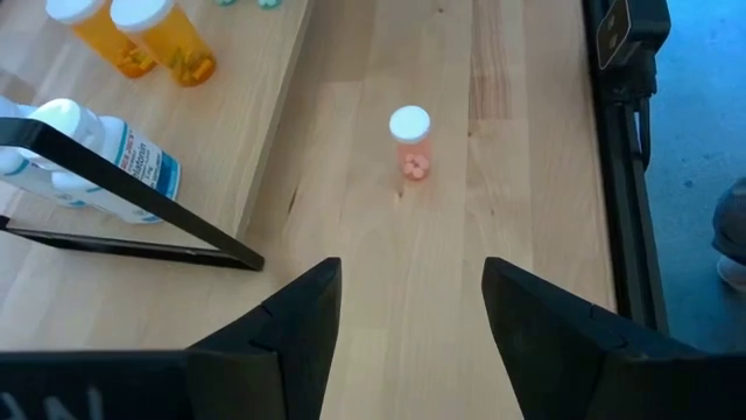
(1) Could a parallel gripper set to 0.9 cm close around the small pink bottle at 408,123?
Solution: no
(2) How far are the small pink bottle at 408,123 and the small white-capped bottle at 101,133 from each other? Reply in plain English.
Solution: I get 18.2 cm.
(3) What's the z-distance of the small white-capped bottle at 101,133 from the camera? Reply in plain English.
Solution: Maybe 21.5 cm.
